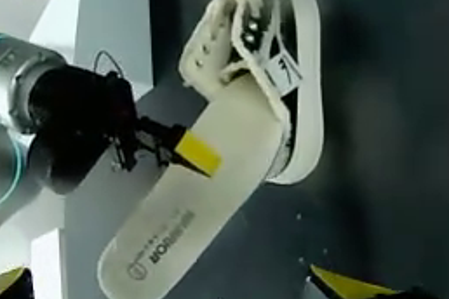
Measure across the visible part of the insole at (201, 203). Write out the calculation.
True size ~ 6.7 cm
Edges: (161, 175), (227, 221)
Size in the image = sqrt((227 - 161)**2 + (221 - 175)**2) = 80 px
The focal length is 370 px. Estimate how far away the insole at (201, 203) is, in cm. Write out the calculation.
Distance from the camera = focal length * true size / size in the image = 370 * 6.7 / 80 = 31.0 cm
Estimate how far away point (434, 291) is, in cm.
21.2
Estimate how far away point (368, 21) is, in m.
0.294
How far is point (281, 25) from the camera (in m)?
0.326
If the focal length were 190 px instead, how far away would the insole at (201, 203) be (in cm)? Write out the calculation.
Distance from the camera = focal length * true size / size in the image = 190 * 6.7 / 80 = 15.9 cm
